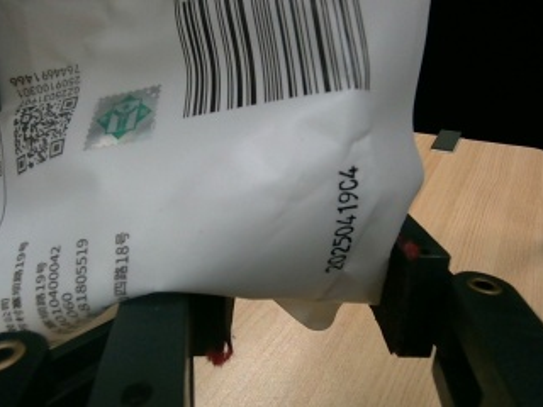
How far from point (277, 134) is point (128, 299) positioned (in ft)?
0.127

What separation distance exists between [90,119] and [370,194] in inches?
2.17

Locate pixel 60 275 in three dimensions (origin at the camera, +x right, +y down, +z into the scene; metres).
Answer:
(-0.039, 0.013, 0.067)

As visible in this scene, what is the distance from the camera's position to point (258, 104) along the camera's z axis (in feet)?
0.208

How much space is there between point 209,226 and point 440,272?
4.5 cm

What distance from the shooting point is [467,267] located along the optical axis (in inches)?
9.12

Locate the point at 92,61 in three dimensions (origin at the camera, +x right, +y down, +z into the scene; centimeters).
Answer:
(-3.6, -2.8, 7.2)

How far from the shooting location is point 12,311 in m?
0.067

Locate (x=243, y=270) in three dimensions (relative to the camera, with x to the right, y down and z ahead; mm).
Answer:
(-5, 12, 64)

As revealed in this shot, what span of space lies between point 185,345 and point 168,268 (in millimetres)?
14

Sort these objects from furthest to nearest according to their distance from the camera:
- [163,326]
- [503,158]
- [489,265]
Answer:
[503,158]
[489,265]
[163,326]

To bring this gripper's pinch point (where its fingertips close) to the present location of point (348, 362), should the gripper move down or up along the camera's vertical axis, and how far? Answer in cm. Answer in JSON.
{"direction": "down", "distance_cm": 7.3}

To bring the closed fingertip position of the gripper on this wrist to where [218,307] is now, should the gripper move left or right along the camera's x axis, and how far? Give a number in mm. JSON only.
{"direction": "left", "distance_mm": 17}

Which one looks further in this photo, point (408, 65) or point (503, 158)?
point (503, 158)

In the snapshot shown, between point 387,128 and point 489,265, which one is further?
point 489,265

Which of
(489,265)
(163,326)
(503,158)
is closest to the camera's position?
(163,326)

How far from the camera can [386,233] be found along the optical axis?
0.070 meters

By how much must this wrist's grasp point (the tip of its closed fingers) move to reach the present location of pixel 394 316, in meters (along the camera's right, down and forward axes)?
(0.019, 0.016, -0.037)

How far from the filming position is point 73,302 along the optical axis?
0.216ft

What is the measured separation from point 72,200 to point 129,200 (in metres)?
0.013

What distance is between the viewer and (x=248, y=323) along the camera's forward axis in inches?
8.40

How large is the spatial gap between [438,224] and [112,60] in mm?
252

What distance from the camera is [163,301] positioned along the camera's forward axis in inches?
2.49

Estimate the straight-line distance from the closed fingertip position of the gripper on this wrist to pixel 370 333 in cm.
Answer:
11.7

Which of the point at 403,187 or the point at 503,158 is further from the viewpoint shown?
the point at 503,158

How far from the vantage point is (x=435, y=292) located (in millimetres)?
73

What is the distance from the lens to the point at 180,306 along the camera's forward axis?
2.45 inches
